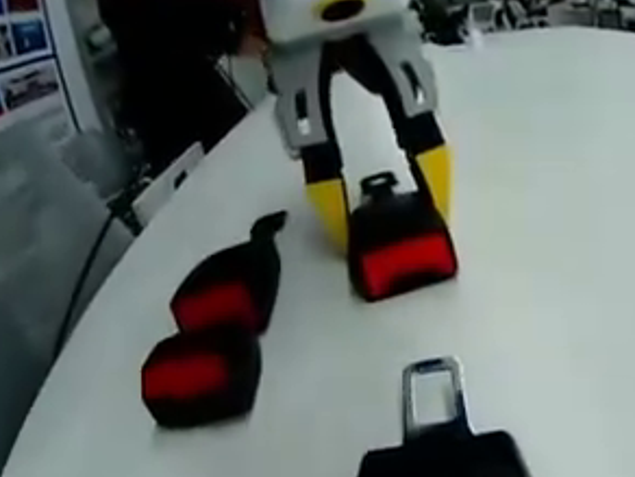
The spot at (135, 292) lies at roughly 34.1 centimeters from the camera.
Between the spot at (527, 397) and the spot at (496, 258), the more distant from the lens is the spot at (496, 258).
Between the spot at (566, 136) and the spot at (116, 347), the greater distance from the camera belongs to the spot at (566, 136).
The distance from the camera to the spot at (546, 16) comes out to 476.6 centimeters.
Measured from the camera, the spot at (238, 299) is 22.2 centimeters away.
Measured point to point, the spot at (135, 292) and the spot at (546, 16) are 599.5 centimeters apart.
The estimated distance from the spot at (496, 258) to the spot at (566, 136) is 21.3 centimeters.
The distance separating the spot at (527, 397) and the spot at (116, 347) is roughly 25.0 centimeters.
